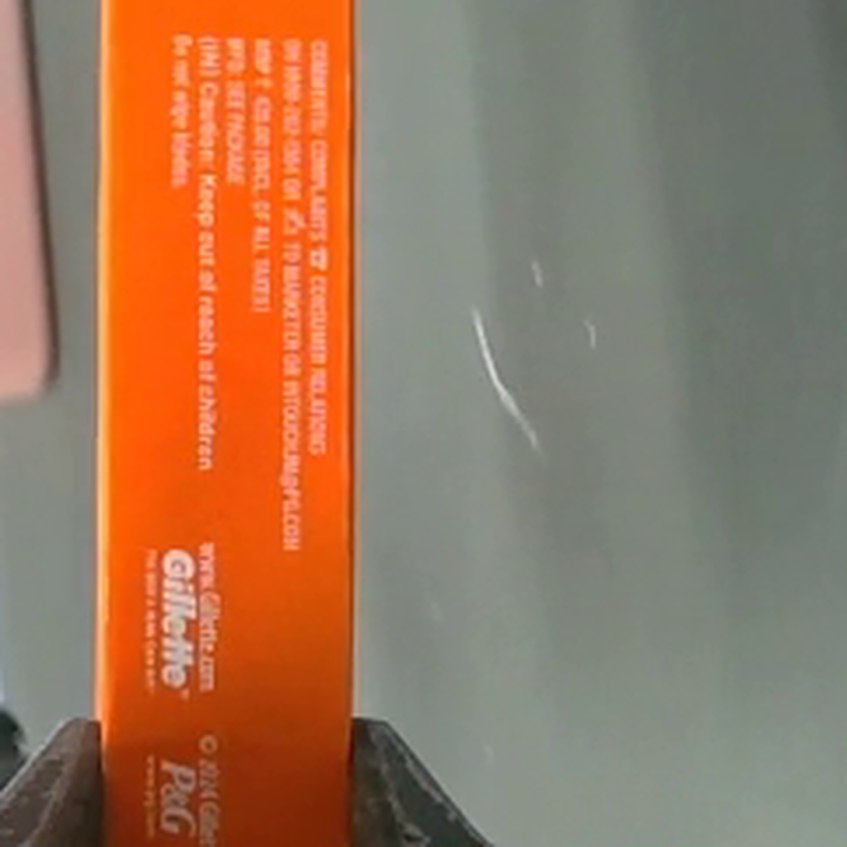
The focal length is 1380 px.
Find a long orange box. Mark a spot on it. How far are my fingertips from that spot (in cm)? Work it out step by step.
Where the fingertips would meet: at (234, 747), depth: about 14.9 cm
Long orange box: at (225, 57), depth: about 12.8 cm
Forward = object depth - fingertip depth = 12.8 - 14.9 = -2.1 cm
Right of the fingertips: about 0.0 cm
Down from the fingertips: about -6.7 cm
Distance = sqrt(forward^2 + right^2 + down^2) = sqrt((-2.1)^2 + 0.0^2 + (-6.7)^2) = 7.0 cm
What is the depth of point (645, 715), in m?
0.286
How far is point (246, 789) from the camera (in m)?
0.129
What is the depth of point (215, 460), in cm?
12.8
